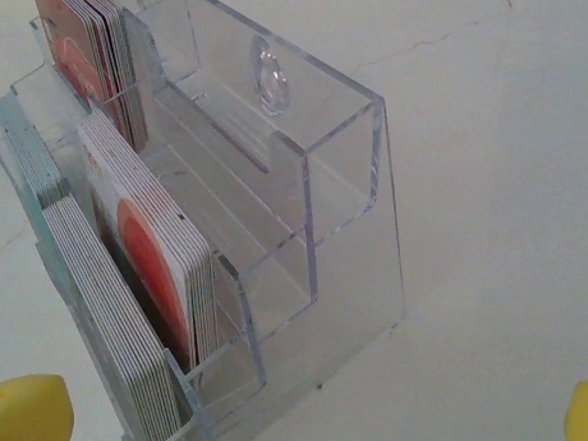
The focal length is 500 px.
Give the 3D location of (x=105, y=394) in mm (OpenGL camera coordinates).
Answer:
(-70, -65, -188)

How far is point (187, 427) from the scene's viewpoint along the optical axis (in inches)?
5.57

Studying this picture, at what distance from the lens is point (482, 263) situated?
0.19m

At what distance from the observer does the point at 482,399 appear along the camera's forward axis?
15.6cm

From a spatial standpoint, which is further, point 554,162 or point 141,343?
point 554,162

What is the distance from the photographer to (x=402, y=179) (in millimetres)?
224

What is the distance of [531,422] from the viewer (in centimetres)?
14.9

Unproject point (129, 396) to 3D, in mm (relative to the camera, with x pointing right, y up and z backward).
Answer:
(-43, -47, -134)

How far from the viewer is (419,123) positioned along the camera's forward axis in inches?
9.63

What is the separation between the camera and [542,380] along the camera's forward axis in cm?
15.6

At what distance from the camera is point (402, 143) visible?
0.24 metres

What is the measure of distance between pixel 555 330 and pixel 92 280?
150mm

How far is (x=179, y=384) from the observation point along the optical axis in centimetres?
13.6

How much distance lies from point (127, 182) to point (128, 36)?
0.06 meters

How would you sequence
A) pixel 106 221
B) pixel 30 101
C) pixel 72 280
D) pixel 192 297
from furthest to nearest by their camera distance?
pixel 30 101
pixel 106 221
pixel 72 280
pixel 192 297

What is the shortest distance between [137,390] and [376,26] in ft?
0.85

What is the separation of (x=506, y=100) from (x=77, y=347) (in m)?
0.22

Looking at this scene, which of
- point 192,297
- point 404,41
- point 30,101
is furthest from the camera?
point 404,41

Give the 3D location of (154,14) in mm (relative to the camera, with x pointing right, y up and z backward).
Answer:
(-48, 71, -175)

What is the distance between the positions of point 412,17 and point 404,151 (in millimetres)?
120

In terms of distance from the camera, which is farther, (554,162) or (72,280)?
(554,162)

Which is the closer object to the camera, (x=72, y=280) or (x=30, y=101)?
(x=72, y=280)
